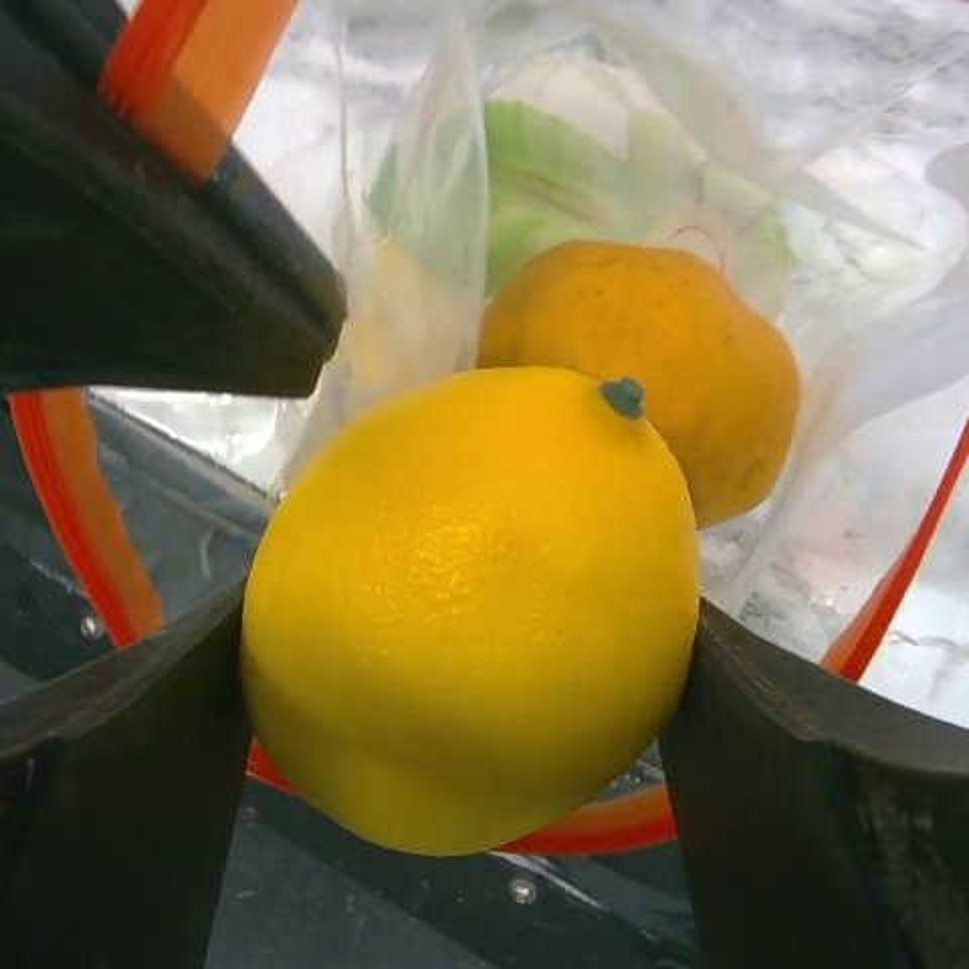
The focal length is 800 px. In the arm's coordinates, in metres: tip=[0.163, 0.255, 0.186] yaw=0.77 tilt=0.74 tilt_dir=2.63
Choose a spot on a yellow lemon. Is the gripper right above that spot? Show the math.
Yellow lemon: pixel (473, 586)
Where the gripper would land: (457, 593)
Error right in the image ≈ 0.017 m
Error up in the image ≈ 0.017 m
Image right, in the arm's axes = (cos(yaw), sin(yaw)) = (cos(0.77), sin(0.77)) = (0.718, 0.696)
Image up, in the arm's axes = (-sin(yaw), cos(yaw)) = (-0.696, 0.718)
Move = error right · image right + error up · image up = 0.017 · (0.718, 0.696) + 0.017 · (-0.696, 0.718) = (0.000, 0.024) m
Goal = tip + move = (0.163, 0.255) + (0.000, 0.024) = (0.163, 0.279) m
Length of the move = √(0.000² + 0.024²) = 0.024 m
Lined up (within 0.02 m)? 0.024 ≥ 0.02, so no
